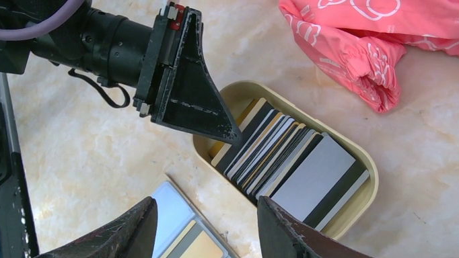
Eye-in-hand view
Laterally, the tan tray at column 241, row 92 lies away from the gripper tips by 0.034 metres to the right.
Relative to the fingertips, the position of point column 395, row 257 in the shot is lower.
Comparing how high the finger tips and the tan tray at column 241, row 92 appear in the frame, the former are lower.
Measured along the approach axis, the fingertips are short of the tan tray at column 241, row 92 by 0.192 metres.
